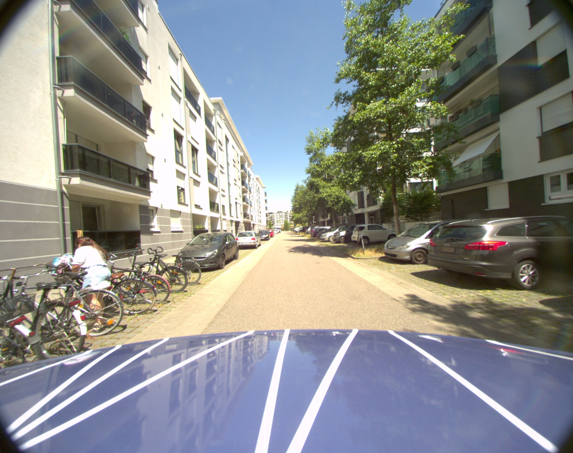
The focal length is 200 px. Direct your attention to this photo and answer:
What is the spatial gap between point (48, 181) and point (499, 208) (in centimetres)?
1862

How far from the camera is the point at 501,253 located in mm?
4080

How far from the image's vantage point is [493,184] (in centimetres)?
1036

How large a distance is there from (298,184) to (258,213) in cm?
1358

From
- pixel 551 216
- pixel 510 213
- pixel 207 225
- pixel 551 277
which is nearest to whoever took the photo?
pixel 551 277

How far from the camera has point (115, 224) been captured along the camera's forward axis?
9845 millimetres

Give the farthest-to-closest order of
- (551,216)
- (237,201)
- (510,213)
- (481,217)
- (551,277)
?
1. (237,201)
2. (481,217)
3. (510,213)
4. (551,216)
5. (551,277)

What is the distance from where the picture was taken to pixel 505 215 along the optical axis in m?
9.97

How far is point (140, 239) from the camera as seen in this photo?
988cm

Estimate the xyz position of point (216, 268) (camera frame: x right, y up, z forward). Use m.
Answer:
(-2.65, -1.59, 7.59)

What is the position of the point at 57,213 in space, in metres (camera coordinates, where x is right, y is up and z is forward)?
(-7.11, 0.41, 6.29)

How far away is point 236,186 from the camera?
3096 centimetres

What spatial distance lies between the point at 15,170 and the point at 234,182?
2477cm

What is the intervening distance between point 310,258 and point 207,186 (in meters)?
13.2

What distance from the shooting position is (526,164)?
8930mm

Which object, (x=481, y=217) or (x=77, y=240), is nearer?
(x=77, y=240)

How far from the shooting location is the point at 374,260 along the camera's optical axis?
890 cm

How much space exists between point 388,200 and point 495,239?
1829cm

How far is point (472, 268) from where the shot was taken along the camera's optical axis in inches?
168

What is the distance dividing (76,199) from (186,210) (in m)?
6.52

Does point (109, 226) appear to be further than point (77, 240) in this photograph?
Yes

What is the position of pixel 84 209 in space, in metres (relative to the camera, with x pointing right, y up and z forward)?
(-8.97, 0.76, 8.97)

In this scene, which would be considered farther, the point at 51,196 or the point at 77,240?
the point at 77,240
